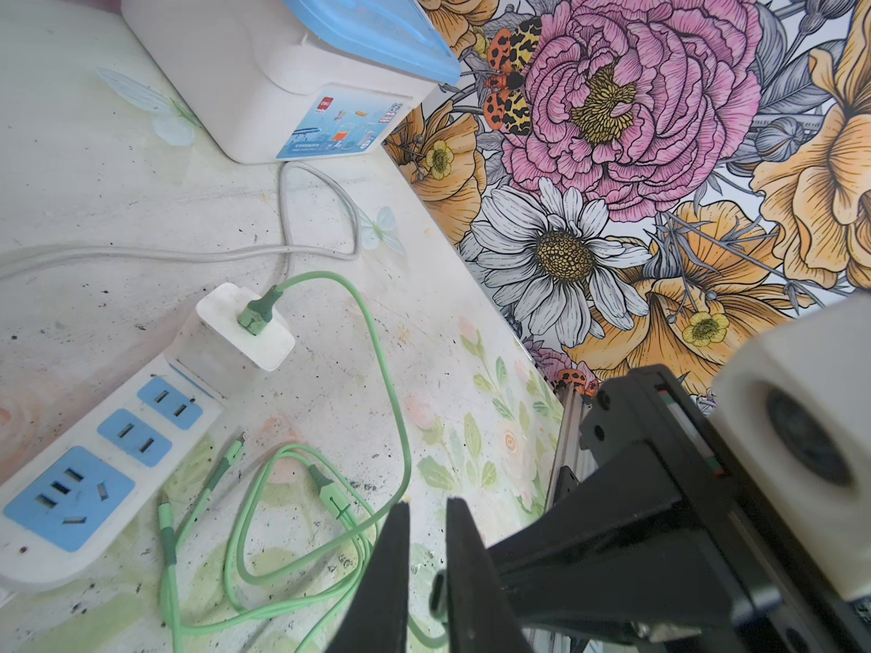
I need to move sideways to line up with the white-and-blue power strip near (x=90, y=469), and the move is 17.5 centimeters left.
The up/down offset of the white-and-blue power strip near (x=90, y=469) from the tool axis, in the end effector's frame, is 6.2 centimeters down.
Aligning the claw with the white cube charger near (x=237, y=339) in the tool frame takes 11.5 centimeters left and 2.1 centimeters down.
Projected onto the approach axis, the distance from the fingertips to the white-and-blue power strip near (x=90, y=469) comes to 7.2 centimeters.
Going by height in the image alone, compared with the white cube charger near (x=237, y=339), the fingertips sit lower.
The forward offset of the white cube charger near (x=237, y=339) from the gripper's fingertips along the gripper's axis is 12.5 centimeters.
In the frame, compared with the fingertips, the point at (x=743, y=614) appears lower.
